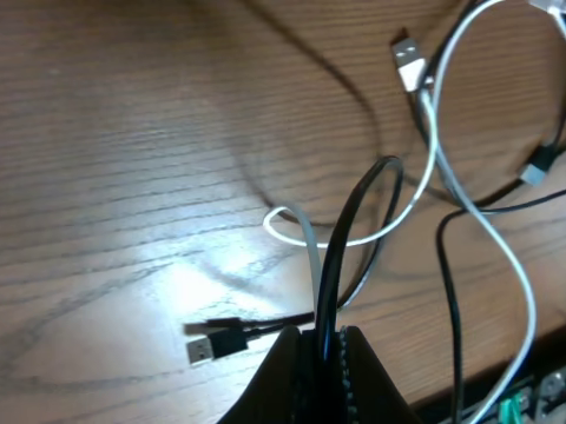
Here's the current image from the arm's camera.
The point at x=380, y=397 — depth, in mm?
approximately 60 millimeters
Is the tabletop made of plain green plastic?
No, the tabletop is brown with a wood grain look.
What's the z-distance of the black plug at x=209, y=345 from the camera, in mm?
approximately 233 millimeters
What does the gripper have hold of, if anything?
A black cable
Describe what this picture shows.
A black gripper is over a brown wood-grain table with tangled black and white cables, some ending in USB plugs.
Say the depth of the silver plug at x=407, y=58. [mm]
approximately 208 millimeters
